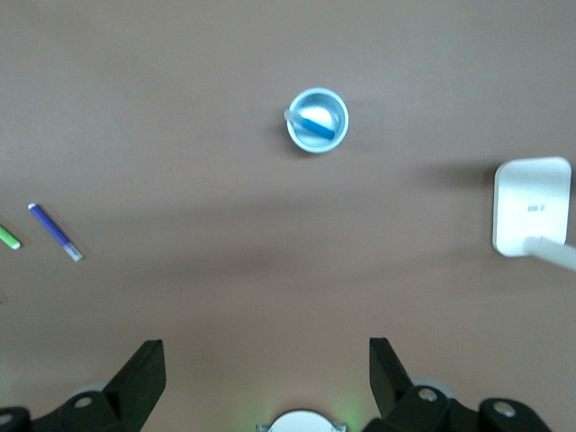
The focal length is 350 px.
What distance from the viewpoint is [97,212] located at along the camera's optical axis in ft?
2.138

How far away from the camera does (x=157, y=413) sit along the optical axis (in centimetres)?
73.8

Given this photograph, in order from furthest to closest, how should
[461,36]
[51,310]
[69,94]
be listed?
1. [51,310]
2. [69,94]
3. [461,36]

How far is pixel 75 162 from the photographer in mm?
634

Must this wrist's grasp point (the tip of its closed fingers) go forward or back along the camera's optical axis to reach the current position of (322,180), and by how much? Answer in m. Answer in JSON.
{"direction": "forward", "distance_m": 0.459}

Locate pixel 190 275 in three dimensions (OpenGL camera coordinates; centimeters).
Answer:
(-19.2, -11.2, -67.0)

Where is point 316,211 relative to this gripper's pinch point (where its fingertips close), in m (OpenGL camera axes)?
(0.058, 0.070, -0.471)

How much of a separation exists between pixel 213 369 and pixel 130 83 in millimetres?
569

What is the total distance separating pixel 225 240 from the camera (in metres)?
0.653

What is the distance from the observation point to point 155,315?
691mm

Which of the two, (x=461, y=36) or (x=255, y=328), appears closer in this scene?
(x=461, y=36)

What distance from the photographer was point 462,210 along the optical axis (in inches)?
24.50

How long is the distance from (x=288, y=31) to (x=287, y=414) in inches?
28.69

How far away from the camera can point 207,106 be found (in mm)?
605

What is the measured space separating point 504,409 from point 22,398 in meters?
0.969

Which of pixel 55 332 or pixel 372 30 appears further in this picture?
pixel 55 332

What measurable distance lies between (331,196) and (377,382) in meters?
0.506

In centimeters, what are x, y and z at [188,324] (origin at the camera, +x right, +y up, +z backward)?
(-20.2, -21.3, -69.2)

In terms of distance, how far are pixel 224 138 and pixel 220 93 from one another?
7.6 cm

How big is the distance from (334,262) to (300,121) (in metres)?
0.272

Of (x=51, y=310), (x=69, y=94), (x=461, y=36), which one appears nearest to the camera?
(x=461, y=36)

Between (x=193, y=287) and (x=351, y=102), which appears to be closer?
(x=351, y=102)

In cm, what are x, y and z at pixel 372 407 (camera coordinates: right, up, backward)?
(16.9, -39.1, -71.2)

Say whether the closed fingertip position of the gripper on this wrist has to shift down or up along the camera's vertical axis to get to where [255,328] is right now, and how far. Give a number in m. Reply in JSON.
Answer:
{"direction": "down", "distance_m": 0.161}

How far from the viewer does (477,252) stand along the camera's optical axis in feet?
2.090

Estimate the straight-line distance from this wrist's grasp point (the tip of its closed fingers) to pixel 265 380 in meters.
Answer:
0.613

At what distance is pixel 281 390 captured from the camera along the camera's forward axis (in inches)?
28.10
